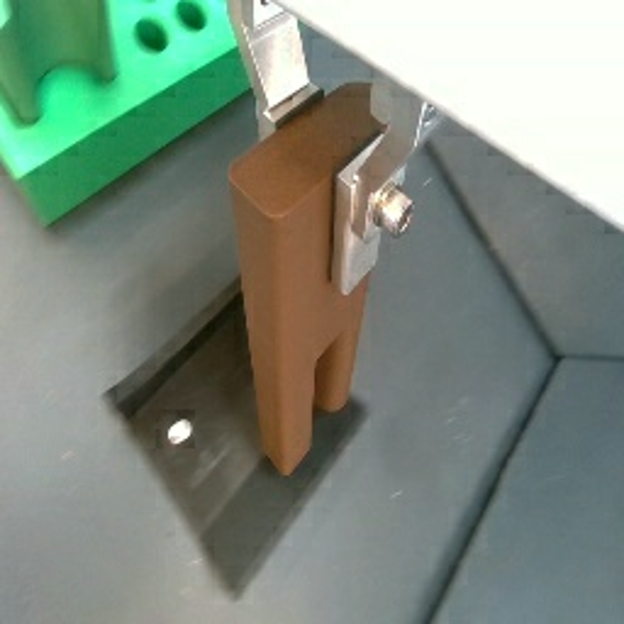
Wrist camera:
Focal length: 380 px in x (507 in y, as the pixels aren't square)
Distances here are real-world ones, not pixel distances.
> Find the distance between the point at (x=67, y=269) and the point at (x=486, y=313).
35.1 cm
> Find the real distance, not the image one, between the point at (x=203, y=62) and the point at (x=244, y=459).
20.4 cm
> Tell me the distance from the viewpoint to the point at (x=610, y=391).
34.1 cm
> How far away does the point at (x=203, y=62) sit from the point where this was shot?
25.8 cm
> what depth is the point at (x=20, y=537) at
21.0 cm
